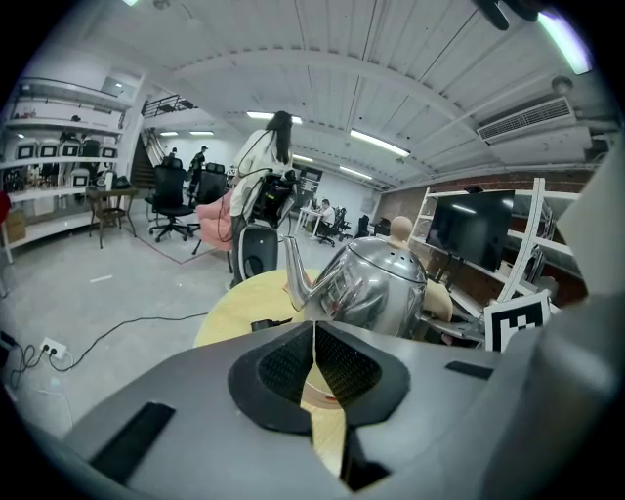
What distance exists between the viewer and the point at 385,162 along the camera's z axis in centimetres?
384.9

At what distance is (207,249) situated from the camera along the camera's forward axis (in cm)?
176.9

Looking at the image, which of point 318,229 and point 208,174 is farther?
point 318,229

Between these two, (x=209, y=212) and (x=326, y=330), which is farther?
(x=209, y=212)

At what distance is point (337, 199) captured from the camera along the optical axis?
5.093 metres

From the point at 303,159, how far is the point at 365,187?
8.020 feet

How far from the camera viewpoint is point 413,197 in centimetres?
374.5

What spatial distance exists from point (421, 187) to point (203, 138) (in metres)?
7.212

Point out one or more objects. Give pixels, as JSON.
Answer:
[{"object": "kettle", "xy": [376, 287]}]

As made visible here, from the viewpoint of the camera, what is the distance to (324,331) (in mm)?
94

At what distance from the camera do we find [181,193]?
1.740 meters

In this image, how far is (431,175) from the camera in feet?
9.774

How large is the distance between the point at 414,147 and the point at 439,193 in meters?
1.473

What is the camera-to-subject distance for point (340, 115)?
7.826 feet

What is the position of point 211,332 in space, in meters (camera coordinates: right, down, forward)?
(-0.160, 0.131, 0.187)

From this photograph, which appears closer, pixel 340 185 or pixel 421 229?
pixel 421 229

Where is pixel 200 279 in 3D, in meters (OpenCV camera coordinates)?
(-1.104, 0.301, 1.231)

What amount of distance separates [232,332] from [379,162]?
17.299ft
